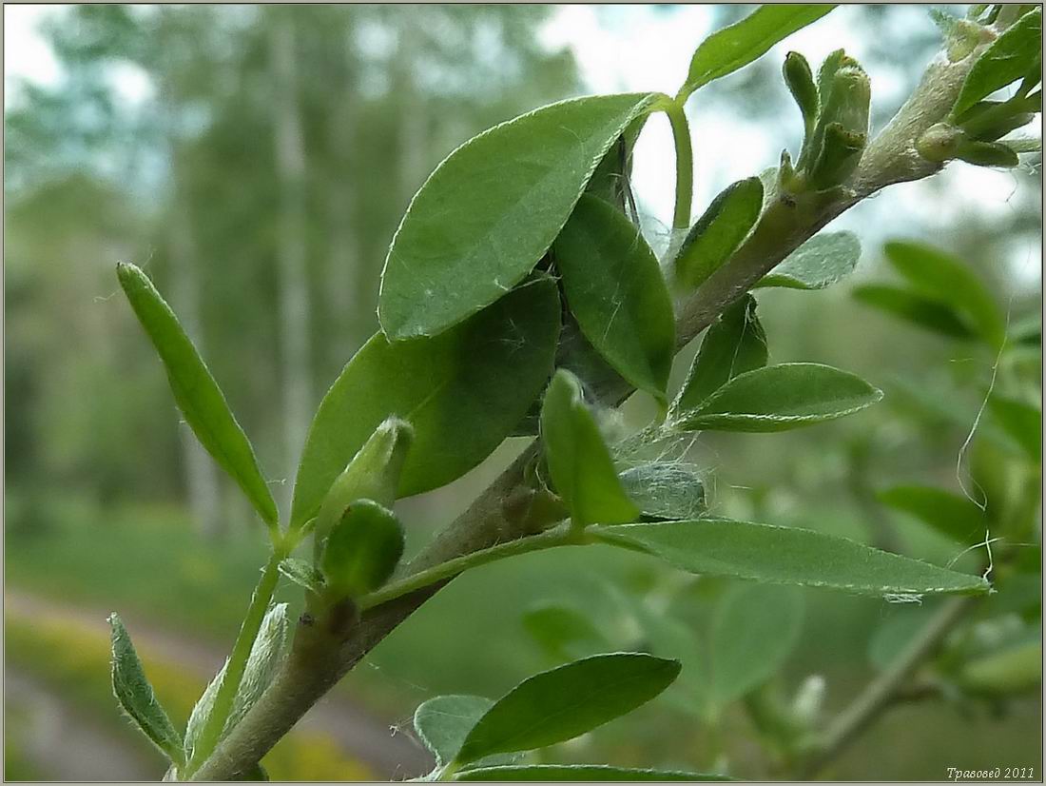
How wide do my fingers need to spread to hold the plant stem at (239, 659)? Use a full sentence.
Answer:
The real-world width of the plant stem at (239, 659) is close to 0.1 centimeters.
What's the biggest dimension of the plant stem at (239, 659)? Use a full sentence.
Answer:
The longest measurement of the plant stem at (239, 659) is around 1.3 centimeters.
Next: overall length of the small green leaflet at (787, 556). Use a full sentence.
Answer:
The physical length of the small green leaflet at (787, 556) comes to roughly 2.0 centimeters.
